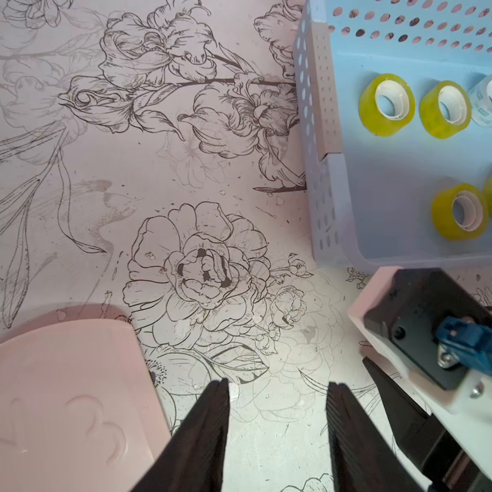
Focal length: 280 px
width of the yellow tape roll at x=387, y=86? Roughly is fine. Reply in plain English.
Somewhere near 5 centimeters.
